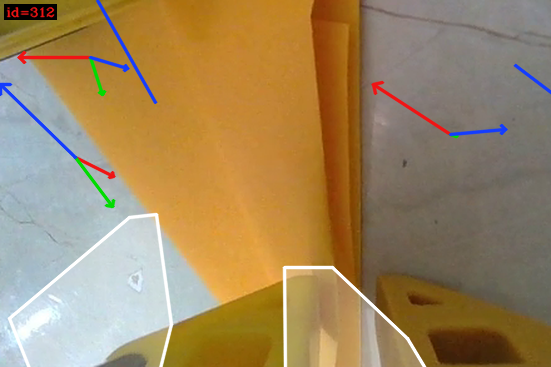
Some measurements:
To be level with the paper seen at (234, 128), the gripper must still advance 1.6 cm.
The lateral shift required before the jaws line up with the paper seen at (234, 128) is 2.2 cm to the left.
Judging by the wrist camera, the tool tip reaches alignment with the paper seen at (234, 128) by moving up.
